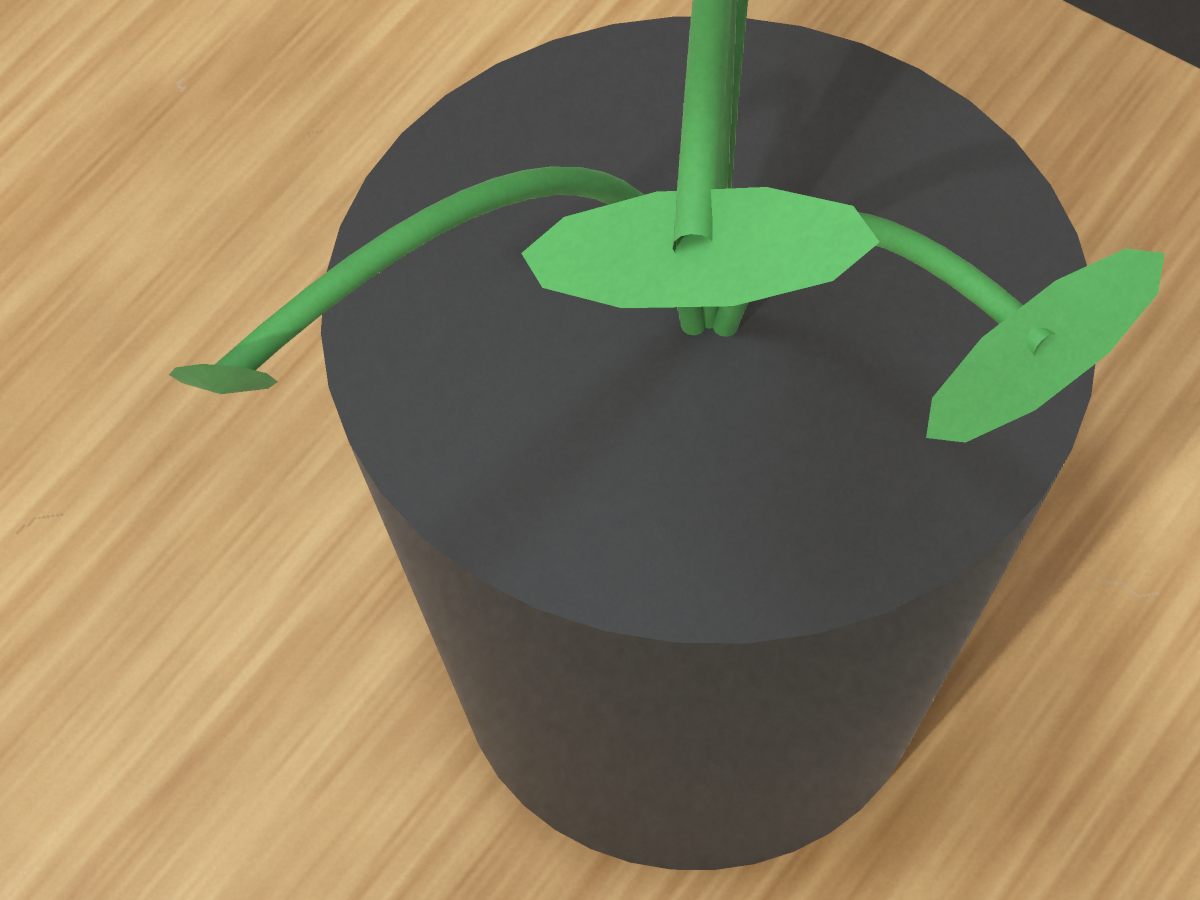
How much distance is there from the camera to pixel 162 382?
653 mm

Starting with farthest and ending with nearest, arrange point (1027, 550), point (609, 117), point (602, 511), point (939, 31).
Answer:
1. point (939, 31)
2. point (1027, 550)
3. point (609, 117)
4. point (602, 511)

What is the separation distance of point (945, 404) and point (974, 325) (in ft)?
0.28

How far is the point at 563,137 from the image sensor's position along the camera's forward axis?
0.55m

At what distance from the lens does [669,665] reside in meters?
0.50

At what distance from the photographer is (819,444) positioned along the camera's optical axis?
51.2 cm

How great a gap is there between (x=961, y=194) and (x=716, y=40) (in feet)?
0.72

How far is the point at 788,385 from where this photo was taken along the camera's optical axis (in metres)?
0.52

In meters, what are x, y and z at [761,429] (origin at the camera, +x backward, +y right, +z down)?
(-0.514, 0.025, -0.003)

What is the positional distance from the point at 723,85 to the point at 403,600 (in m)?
0.31

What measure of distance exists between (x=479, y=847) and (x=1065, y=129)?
0.664ft

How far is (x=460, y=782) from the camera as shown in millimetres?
604

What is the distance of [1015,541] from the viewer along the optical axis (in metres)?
0.52

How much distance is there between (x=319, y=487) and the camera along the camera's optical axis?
0.64 metres

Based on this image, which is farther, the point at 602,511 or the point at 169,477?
the point at 169,477

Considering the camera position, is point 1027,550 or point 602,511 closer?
point 602,511

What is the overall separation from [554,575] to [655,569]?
15 millimetres

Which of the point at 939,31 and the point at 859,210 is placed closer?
the point at 859,210

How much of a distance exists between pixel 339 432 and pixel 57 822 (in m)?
0.10

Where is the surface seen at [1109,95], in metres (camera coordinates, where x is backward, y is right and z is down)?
(-0.694, 0.106, -0.074)

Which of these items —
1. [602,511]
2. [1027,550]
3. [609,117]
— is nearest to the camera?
[602,511]

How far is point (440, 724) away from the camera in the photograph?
61.1 cm

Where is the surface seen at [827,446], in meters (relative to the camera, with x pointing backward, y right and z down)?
(-0.512, 0.035, -0.001)
